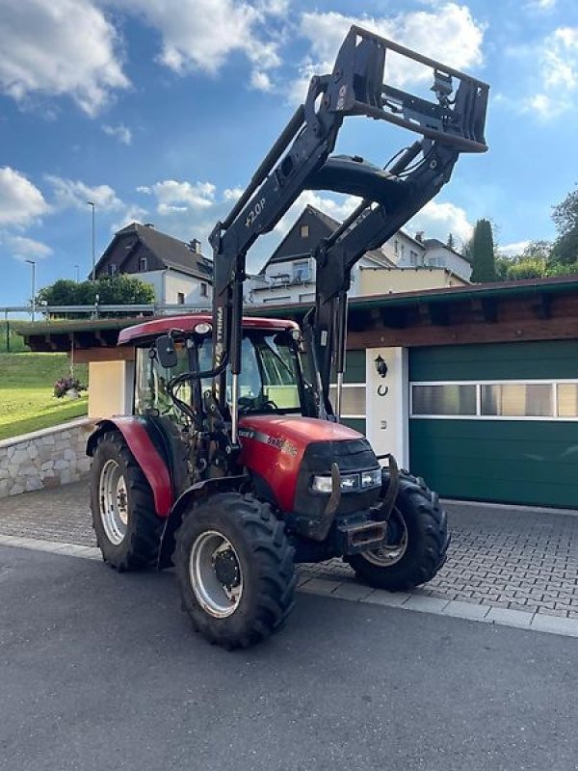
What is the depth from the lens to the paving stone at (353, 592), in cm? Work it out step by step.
Edges: (332, 590), (372, 594)
Real span across the line of sight: about 33.3 cm
Span in pixels = sqrt((372 - 332)^2 + (594 - 590)^2) = 40 px
Focal length: about 600 px
Depth = focal length * real span / span in pixels = 600 * 33.3 / 40 = 499.5 cm
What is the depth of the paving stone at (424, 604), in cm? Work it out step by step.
Edges: (404, 601), (446, 607)
Real span across the line of sight: about 33.1 cm
Span in pixels = sqrt((446 - 404)^2 + (607 - 601)^2) = 42 px
Depth = focal length * real span / span in pixels = 600 * 33.1 / 42 = 472.9 cm
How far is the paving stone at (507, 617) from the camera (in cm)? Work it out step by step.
Edges: (487, 614), (531, 621)
Real span across the line of sight: about 32.8 cm
Span in pixels = sqrt((531 - 487)^2 + (621 - 614)^2) = 45 px
Depth = focal length * real span / span in pixels = 600 * 32.8 / 45 = 437.3 cm
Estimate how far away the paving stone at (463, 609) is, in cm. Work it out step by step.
Edges: (443, 600), (489, 608)
Real span across the line of sight: about 35.7 cm
Span in pixels = sqrt((489 - 443)^2 + (608 - 600)^2) = 47 px
Depth = focal length * real span / span in pixels = 600 * 35.7 / 47 = 455.7 cm
